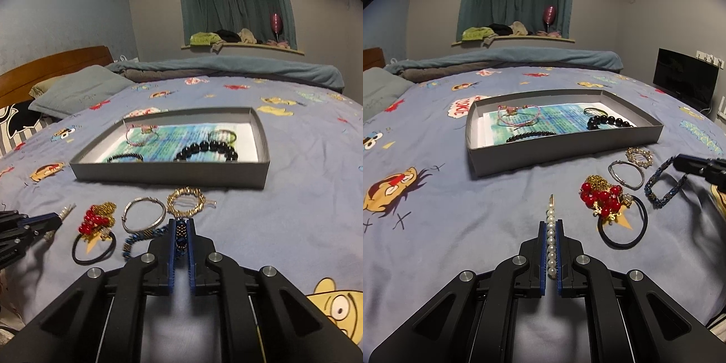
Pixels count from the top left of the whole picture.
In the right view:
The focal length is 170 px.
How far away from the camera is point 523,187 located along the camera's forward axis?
16.2 centimetres

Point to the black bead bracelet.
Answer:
[532, 134]

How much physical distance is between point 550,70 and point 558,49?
360mm

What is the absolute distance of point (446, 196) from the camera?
147 mm

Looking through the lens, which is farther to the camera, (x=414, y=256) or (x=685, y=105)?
(x=685, y=105)

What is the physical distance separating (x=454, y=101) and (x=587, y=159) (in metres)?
0.411

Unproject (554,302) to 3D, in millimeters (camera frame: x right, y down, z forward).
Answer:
(6, 80, 93)

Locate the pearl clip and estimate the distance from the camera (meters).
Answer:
(550,223), 0.121 meters

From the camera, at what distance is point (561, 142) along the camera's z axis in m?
0.184

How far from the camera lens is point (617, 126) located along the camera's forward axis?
0.284 metres

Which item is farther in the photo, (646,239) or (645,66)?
(645,66)

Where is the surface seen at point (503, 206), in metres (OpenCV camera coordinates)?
(-0.035, 0.021, 0.144)

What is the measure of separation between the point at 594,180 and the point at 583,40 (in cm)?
261.3

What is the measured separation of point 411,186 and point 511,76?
2.302 ft

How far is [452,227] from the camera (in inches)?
4.81

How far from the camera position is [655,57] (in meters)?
1.232

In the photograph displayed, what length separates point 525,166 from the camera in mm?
188

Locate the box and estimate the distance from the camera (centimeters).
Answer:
[566,156], 20.0 centimeters

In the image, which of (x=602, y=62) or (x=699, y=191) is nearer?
(x=699, y=191)

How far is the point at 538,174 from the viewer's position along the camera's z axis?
0.583 feet

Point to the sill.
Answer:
[523, 37]
